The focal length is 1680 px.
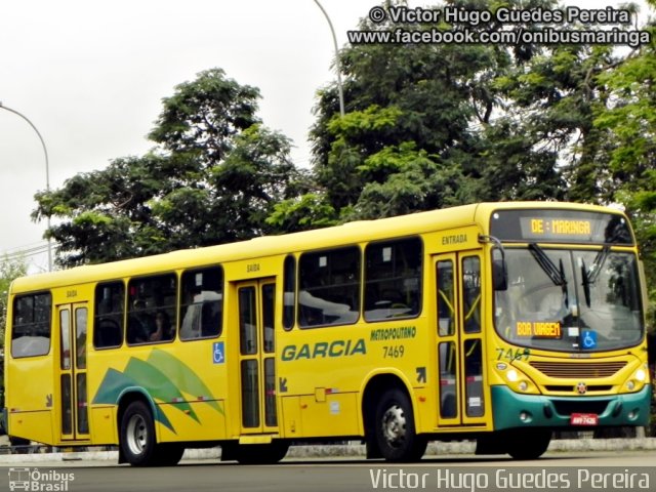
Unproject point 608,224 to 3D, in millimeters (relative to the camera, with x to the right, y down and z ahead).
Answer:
(3420, -256, 20516)

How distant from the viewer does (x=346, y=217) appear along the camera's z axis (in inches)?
1577

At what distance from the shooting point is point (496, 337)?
19.1 metres

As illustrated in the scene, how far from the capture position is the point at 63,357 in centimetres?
2697

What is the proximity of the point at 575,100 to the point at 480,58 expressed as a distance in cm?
675

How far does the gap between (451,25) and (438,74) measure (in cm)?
134

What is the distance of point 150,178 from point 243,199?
455cm

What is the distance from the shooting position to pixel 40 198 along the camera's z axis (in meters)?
50.8

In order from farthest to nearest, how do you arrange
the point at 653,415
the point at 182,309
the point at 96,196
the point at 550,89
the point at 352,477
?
1. the point at 96,196
2. the point at 550,89
3. the point at 653,415
4. the point at 182,309
5. the point at 352,477

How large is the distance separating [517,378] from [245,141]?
28.6m

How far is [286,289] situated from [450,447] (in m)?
4.82

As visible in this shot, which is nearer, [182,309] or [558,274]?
[558,274]

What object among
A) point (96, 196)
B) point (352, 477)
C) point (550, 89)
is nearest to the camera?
point (352, 477)

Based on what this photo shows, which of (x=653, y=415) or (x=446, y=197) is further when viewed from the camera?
(x=446, y=197)

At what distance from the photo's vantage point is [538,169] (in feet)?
121

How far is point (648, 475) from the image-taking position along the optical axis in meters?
14.7

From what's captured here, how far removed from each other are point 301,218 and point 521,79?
7584 mm

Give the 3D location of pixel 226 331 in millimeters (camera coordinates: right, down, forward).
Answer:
(-1420, 1192, 23422)

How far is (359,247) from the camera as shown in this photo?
69.7 feet

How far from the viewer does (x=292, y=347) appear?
73.0 ft

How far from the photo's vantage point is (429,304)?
19.9m

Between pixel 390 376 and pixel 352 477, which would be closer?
pixel 352 477

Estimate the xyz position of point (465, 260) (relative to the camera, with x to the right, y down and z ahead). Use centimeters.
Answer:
(161, 17, 1966)
